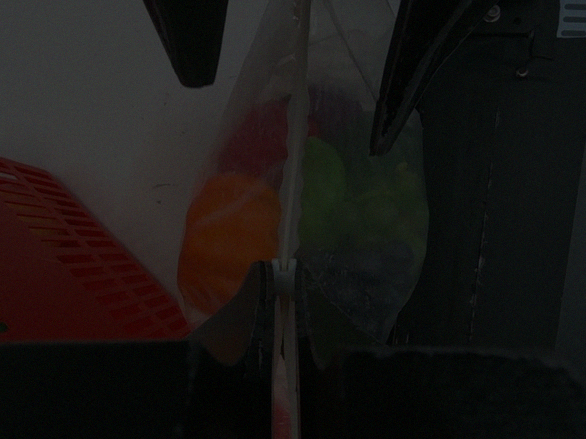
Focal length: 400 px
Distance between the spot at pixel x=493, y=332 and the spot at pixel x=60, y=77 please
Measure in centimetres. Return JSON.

{"estimate_cm": 49.0}

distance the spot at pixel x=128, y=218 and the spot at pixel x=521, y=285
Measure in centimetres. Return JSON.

{"estimate_cm": 36.9}

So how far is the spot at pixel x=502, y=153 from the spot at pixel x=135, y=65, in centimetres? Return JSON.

{"estimate_cm": 35.2}

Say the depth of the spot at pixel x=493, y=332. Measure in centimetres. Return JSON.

{"estimate_cm": 33.6}

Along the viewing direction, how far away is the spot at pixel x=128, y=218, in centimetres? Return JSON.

{"estimate_cm": 39.9}

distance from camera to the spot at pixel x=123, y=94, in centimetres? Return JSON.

{"estimate_cm": 40.0}

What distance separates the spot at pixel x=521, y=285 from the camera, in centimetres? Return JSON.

{"estimate_cm": 33.0}

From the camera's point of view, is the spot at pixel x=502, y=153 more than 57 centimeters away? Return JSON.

{"estimate": false}

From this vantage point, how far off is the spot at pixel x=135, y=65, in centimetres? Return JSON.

{"estimate_cm": 39.7}

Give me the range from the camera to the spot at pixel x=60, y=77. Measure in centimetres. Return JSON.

{"estimate_cm": 41.5}

